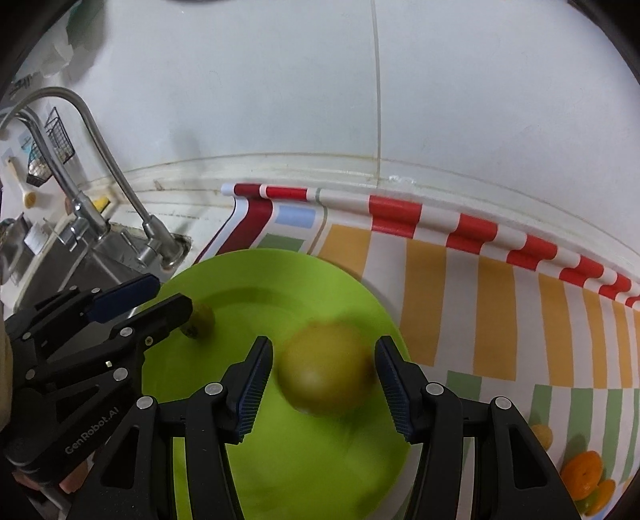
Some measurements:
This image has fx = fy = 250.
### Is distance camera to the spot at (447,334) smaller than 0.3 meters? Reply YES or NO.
YES

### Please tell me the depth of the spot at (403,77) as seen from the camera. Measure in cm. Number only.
12.1

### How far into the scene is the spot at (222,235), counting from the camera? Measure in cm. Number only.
24.3

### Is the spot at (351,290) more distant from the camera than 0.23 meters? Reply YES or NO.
NO

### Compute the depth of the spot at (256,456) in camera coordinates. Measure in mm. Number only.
116

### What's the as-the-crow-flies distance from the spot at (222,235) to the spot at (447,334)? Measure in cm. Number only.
22.9

